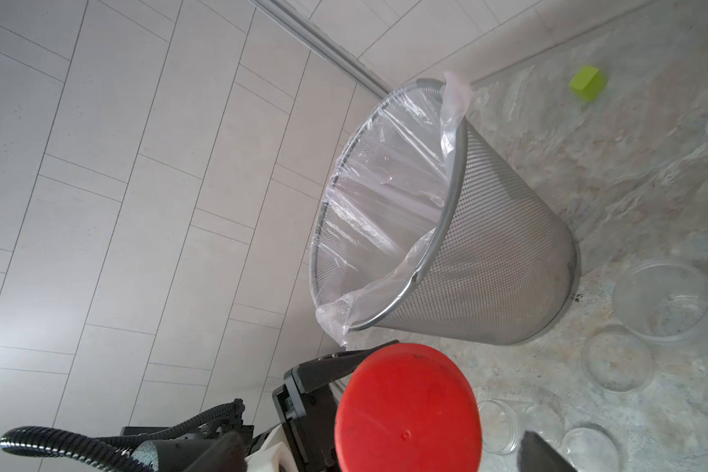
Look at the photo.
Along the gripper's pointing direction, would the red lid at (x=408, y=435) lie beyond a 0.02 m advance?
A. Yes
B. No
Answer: B. No
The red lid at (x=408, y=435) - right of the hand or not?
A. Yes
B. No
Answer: A. Yes
